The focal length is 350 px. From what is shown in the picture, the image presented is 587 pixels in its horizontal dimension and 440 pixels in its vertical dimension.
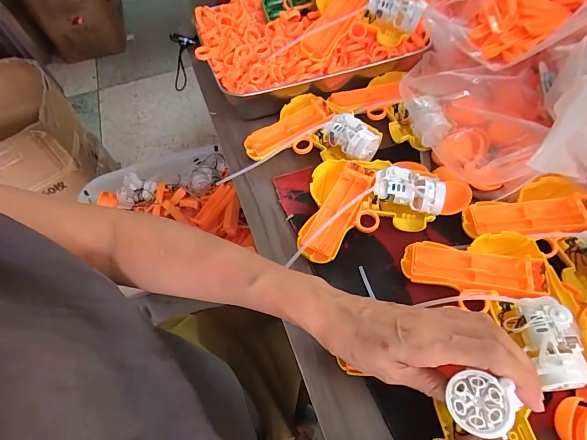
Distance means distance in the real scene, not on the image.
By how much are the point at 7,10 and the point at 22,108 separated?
0.757 m

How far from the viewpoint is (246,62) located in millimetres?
454

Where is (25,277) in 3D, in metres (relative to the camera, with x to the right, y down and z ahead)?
(-0.166, 0.035, 0.216)

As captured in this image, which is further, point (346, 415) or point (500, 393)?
point (346, 415)

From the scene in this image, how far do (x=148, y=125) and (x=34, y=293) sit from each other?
56.09 inches

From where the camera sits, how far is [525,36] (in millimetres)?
399

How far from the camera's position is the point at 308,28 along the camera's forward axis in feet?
1.488

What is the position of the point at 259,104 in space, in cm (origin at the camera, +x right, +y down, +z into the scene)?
(-4.6, -15.7, 47.0)

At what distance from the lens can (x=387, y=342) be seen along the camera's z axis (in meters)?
0.240

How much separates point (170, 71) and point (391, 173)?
5.145ft

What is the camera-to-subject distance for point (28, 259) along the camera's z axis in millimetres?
217

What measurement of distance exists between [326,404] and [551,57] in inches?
17.14

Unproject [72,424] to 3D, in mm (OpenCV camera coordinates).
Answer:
(-125, 116, 197)

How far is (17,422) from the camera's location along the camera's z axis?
0.568 feet

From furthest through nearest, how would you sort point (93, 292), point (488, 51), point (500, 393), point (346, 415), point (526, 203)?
1. point (488, 51)
2. point (526, 203)
3. point (346, 415)
4. point (93, 292)
5. point (500, 393)

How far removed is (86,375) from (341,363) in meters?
0.183

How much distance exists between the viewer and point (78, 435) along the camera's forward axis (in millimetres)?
197

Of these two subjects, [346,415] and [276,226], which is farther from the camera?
[276,226]

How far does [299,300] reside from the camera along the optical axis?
10.85 inches

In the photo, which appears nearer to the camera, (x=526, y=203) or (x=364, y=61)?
(x=526, y=203)

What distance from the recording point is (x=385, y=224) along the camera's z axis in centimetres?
36.6

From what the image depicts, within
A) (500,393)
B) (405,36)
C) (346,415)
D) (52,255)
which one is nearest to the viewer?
(500,393)

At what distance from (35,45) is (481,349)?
2.055 metres
